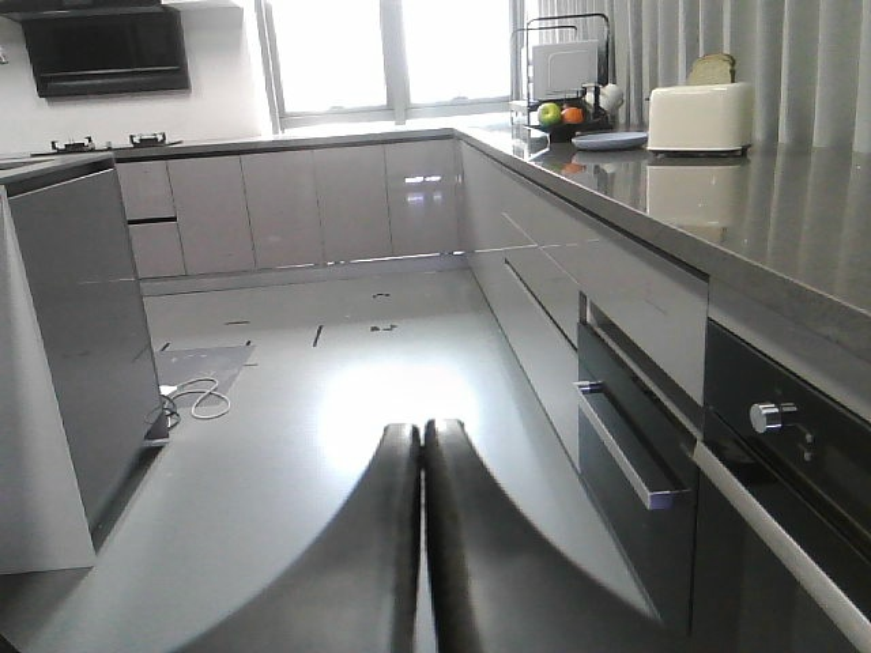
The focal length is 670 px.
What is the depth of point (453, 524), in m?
0.083
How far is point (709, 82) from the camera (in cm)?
155.4
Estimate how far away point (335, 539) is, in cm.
8.0
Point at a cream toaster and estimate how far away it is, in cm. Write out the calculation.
Location: (698, 114)
Edges: (699, 86), (699, 151)
Apparent span = 151 - 86 = 65 px
Real span: about 14.3 cm
Distance = focal length * real span / apparent span = 670 * 14.3 / 65 = 147.4 cm
